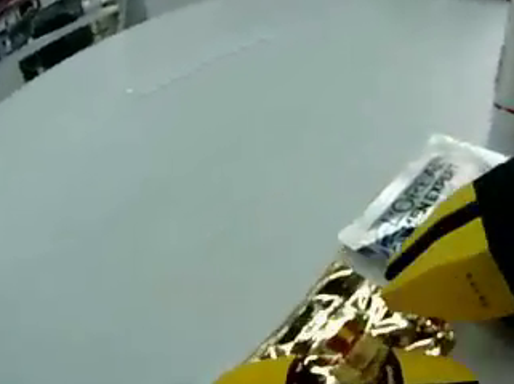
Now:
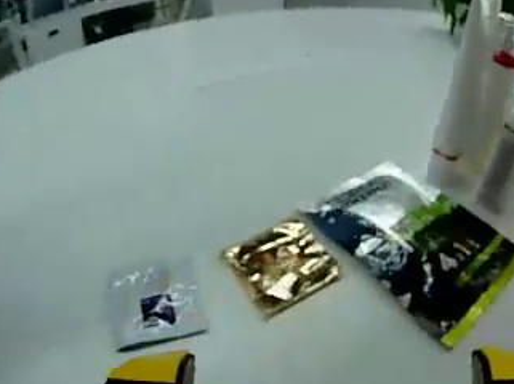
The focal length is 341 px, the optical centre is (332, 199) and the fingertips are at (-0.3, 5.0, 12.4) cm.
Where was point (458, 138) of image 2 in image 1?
out of view
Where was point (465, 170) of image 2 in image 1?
out of view
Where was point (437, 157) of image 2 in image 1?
[503, 114]
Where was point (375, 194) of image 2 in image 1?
[444, 188]
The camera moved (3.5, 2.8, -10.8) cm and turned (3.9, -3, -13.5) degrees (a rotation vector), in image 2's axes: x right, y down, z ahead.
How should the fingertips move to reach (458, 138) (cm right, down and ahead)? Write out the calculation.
Same point in image 1: out of view, so can't triangulate
Depth by eye ~ 28.6 cm
Right of the camera ~ 11.3 cm
Down from the camera ~ -5.5 cm
Offset = (right, down, depth) - fingertips = (11.3, -5.5, 28.6) - (-0.3, 5.0, 12.4) = (11.6, -10.5, 16.2) cm
Would the fingertips close on that exact spot? no
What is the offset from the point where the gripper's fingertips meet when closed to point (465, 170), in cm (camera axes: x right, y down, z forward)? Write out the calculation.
Same point in image 1: out of view, so can't triangulate
Depth by eye ~ 31.8 cm
Right of the camera ~ 13.2 cm
Down from the camera ~ -2.9 cm
Offset = (right, down, depth) - fingertips = (13.2, -2.9, 31.8) - (-0.3, 5.0, 12.4) = (13.5, -7.9, 19.4) cm
Would the fingertips close on that exact spot? no
